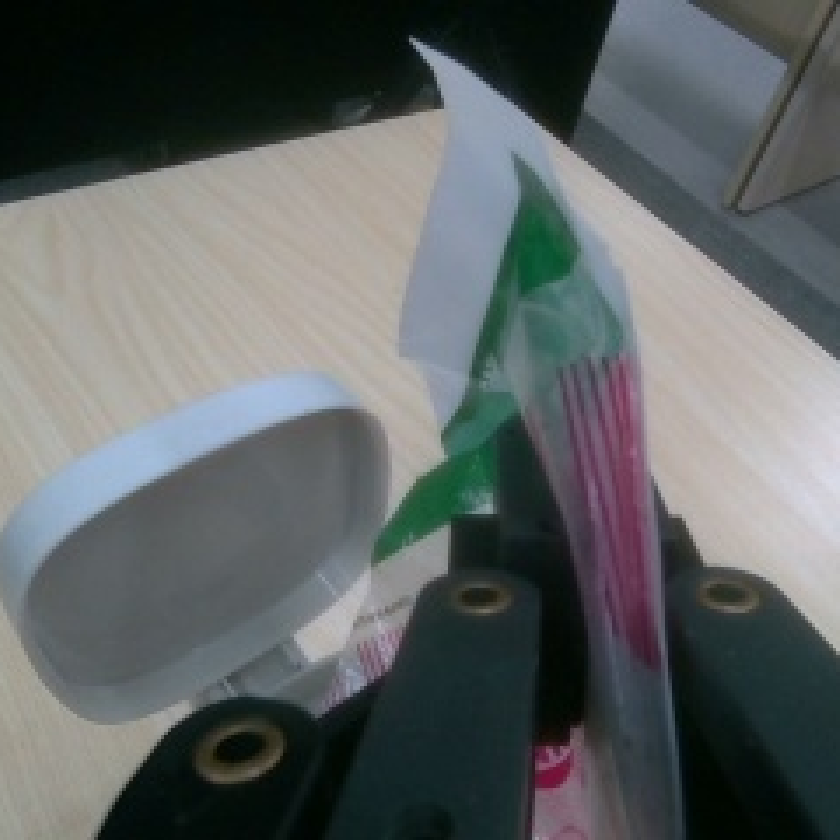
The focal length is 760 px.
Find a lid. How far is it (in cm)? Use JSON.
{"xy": [190, 533], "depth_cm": 13.7}
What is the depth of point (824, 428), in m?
0.412
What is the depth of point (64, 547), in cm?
11.4
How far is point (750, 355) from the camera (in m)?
0.441
